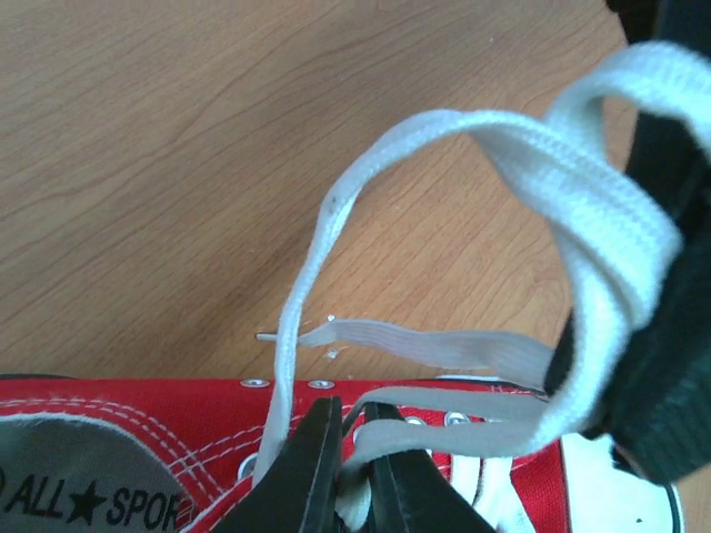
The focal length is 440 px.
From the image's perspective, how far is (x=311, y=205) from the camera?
20.5cm

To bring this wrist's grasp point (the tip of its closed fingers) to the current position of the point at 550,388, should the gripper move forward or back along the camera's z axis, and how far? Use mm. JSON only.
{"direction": "back", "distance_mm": 37}

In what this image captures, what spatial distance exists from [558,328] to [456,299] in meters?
0.057

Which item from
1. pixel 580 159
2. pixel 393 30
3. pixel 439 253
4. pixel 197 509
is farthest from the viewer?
pixel 393 30

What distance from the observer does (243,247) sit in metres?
0.187

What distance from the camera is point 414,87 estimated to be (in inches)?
10.14

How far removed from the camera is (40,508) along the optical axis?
0.120 meters

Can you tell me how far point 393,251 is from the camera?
8.18 inches

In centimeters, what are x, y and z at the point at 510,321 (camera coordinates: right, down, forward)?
(7.7, 2.6, 21.1)

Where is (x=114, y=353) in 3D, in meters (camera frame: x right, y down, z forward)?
(-0.086, 0.031, 0.157)

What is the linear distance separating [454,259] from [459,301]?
2.2 cm

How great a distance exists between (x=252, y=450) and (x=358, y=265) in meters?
0.108

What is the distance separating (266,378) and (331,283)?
0.162ft

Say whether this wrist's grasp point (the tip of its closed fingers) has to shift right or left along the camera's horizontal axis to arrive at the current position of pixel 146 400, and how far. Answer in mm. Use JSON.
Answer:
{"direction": "left", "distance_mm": 52}

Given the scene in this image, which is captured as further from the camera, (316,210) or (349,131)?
(349,131)

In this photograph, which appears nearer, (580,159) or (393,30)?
(580,159)

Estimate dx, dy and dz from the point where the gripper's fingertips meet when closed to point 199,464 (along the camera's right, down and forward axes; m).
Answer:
(-0.035, 0.010, 0.003)

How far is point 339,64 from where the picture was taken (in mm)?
247

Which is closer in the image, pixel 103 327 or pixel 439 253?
pixel 103 327

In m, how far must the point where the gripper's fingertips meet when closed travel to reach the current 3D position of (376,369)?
0.087

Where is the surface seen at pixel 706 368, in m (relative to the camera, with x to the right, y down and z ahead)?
(0.036, 0.010, 0.044)

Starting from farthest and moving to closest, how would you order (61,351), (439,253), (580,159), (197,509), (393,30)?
(393,30) → (439,253) → (61,351) → (197,509) → (580,159)

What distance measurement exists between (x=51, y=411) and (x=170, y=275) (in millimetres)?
81

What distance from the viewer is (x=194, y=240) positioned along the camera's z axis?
183 mm

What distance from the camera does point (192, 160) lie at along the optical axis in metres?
0.197

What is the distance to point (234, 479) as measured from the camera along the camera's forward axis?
100mm

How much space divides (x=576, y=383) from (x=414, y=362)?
0.137m
